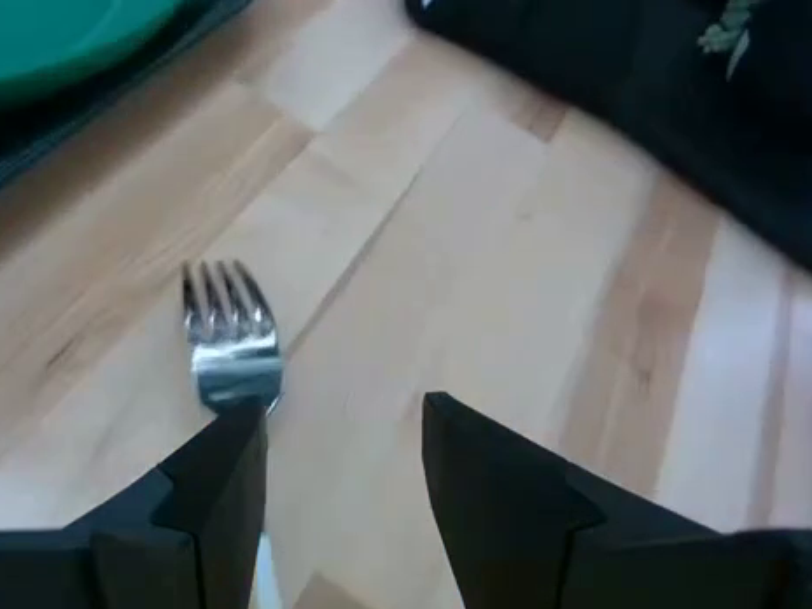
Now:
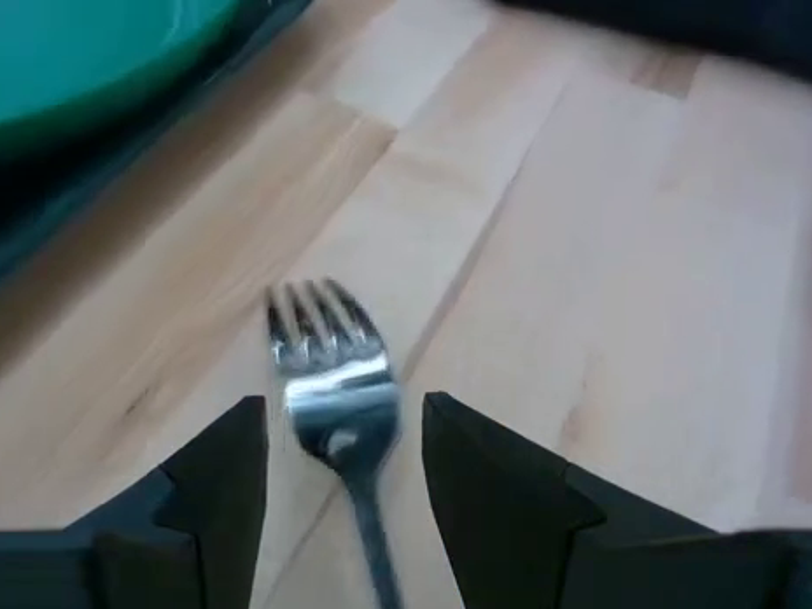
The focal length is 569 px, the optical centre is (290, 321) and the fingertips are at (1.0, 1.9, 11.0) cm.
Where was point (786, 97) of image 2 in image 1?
[624, 155]
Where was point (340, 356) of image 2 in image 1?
[239, 330]
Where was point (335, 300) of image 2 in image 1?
[240, 281]
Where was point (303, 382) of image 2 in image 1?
[207, 350]
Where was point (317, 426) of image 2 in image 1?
[215, 386]
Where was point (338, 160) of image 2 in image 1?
[260, 152]
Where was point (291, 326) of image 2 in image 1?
[202, 300]
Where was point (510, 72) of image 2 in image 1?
[416, 95]
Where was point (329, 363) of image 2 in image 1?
[229, 335]
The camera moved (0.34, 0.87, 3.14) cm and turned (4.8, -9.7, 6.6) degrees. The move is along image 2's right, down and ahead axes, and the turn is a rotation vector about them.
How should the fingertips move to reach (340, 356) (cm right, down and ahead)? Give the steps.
In image 1: (239, 330)
Lens distortion: small
Without the rotation = (239, 330) rotated by (-4.8, 9.7, -6.6) degrees = (340, 378)
Disparity in y = 378 - 356 = 22 px
Pixels from centre = 378 - 321 = 57 px
Depth = (focal length * move down - pixels from centre * move ahead) / disparity = (569 * 0.87 - 57 * 3.14) / 22 = (495.03 - 178.98) / 22 = 316.05 / 22 = 14.4 cm
Right of the camera = (x - centre x) * depth / focal length = (340 - 290) * 14.4 / 569 = 1.3 cm
Down from the camera = (y - centre y) * depth / focal length = (356 - 321) * 14.4 / 569 = 0.9 cm
Offset = (right, down, depth) - fingertips = (1.3, 0.9, 14.4) - (1.0, 1.9, 11.0) = (0.3, -1.0, 3.4) cm
Between the fingers? no
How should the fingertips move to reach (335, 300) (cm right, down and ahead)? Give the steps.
In image 1: (240, 281)
Lens distortion: small
Without the rotation = (240, 281) rotated by (-4.8, 9.7, -6.6) degrees = (335, 329)
Disparity in y = 329 - 300 = 29 px
Pixels from centre = 329 - 321 = 8 px
Depth = (focal length * move down - pixels from centre * move ahead) / disparity = (569 * 0.87 - 8 * 3.14) / 29 = (495.03 - 25.12) / 29 = 469.91 / 29 = 16.2 cm
Right of the camera = (x - centre x) * depth / focal length = (335 - 290) * 16.2 / 569 = 1.3 cm
Down from the camera = (y - centre y) * depth / focal length = (300 - 321) * 16.2 / 569 = -0.6 cm
Offset = (right, down, depth) - fingertips = (1.3, -0.6, 16.2) - (1.0, 1.9, 11.0) = (0.3, -2.5, 5.2) cm
Between the fingers? no
